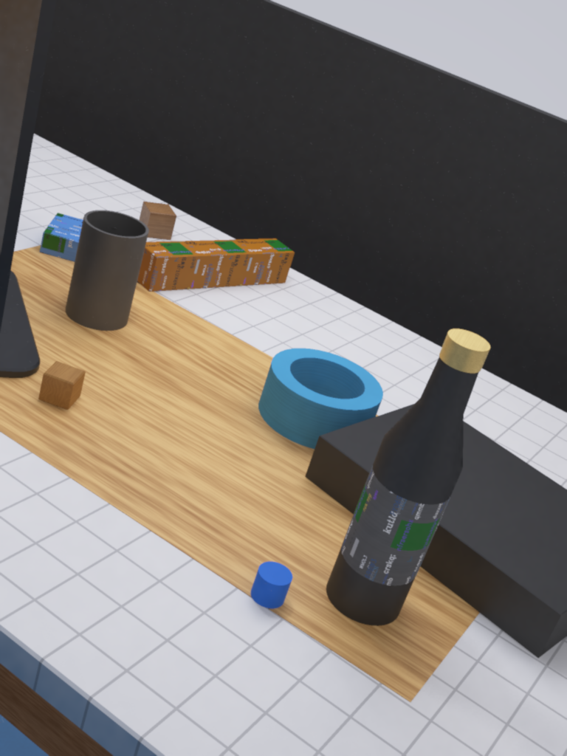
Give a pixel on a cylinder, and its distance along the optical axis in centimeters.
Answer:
(271, 585), 74.3 centimeters

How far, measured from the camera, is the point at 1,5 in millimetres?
721

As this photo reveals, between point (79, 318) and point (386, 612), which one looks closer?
point (386, 612)

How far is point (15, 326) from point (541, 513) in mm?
520

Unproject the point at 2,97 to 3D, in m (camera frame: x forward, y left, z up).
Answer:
(0.690, 0.189, 0.188)

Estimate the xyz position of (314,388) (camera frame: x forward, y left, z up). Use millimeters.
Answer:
(1044, -32, -11)

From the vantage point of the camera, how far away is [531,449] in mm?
1092

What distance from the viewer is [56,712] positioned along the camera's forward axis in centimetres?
174.0

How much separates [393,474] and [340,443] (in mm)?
185

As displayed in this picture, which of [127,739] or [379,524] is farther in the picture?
[379,524]

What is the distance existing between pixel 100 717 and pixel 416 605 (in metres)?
0.279

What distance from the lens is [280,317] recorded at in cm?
120.7

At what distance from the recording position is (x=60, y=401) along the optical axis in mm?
903

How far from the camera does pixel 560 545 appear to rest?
852 mm

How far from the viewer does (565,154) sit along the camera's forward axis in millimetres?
1270

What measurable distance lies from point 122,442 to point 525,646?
37.2 centimetres

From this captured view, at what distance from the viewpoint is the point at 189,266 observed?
1.182 m

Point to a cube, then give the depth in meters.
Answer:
[61, 385], 0.896 meters

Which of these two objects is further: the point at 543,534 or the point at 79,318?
the point at 79,318
